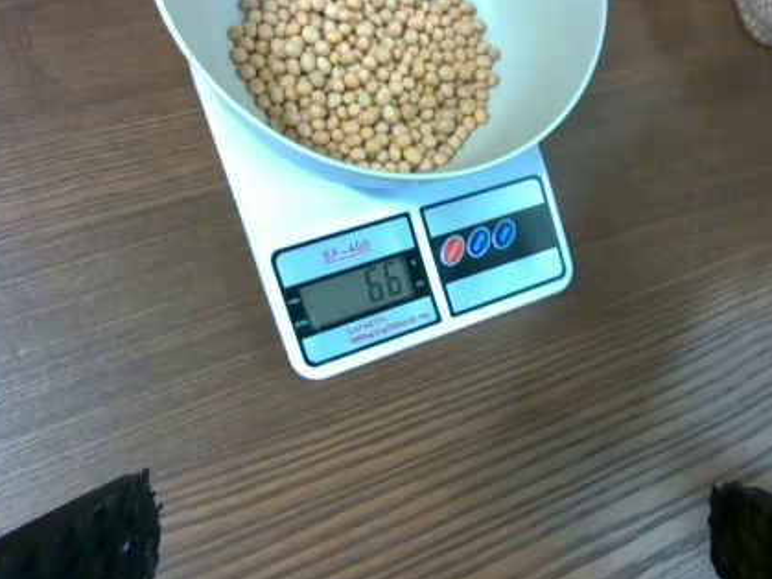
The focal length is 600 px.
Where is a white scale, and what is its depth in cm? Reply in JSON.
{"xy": [393, 264], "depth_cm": 28.6}
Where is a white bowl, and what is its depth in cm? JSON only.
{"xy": [540, 2], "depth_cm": 26.8}
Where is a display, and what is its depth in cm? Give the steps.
Pixel: (363, 290)
Edges: (306, 310), (409, 275)
Apparent span = √((409 - 306)² + (310 - 275)²) = 109 px
True span ≈ 5.1 cm
Distance from the camera = focal length · true span / apparent span = 600 · 5.1 / 109 = 28.1 cm
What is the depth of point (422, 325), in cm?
29.2
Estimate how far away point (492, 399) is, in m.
0.312
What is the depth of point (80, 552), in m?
0.076
